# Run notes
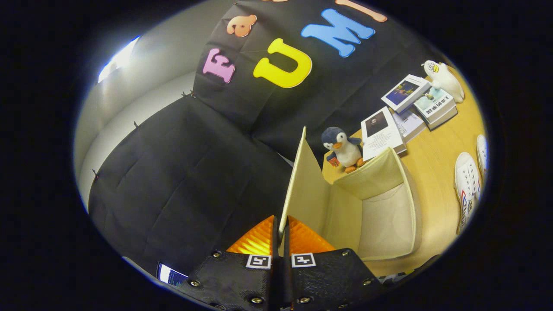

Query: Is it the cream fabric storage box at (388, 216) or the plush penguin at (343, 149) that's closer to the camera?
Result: The cream fabric storage box
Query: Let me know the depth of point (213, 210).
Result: Approx. 68.9 centimetres
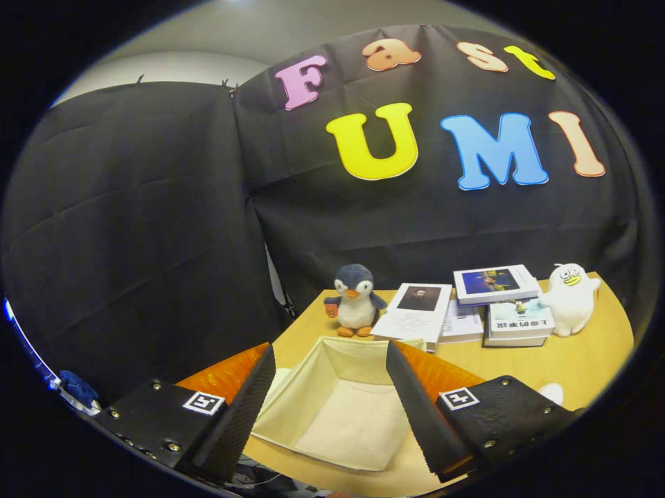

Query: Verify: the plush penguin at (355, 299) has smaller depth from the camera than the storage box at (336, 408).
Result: No
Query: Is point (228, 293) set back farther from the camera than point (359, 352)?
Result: Yes
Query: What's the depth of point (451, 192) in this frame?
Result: Approx. 69.3 centimetres
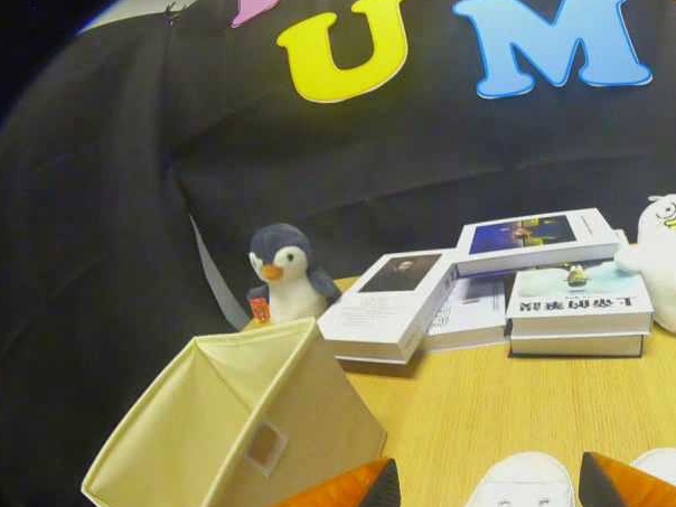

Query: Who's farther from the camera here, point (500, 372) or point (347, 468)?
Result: Point (500, 372)
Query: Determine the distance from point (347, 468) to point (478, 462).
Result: Approx. 12.5 centimetres
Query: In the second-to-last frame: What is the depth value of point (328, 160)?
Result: Approx. 83.8 centimetres
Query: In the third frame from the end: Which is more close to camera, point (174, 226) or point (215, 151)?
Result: Point (174, 226)
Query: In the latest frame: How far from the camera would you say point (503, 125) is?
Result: Approx. 65.7 centimetres
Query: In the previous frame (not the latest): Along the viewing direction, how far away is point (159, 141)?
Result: Approx. 57.5 centimetres
